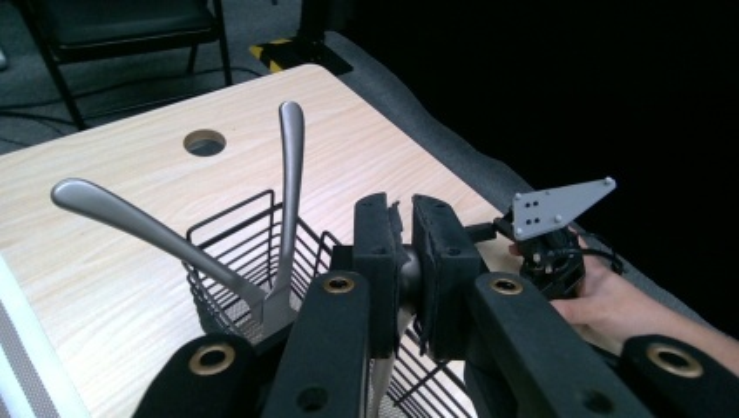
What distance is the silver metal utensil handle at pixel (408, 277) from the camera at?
92mm
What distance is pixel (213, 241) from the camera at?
242mm
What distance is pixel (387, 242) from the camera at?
84mm
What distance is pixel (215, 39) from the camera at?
1055mm
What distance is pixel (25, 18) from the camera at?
852mm
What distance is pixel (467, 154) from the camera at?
1406mm
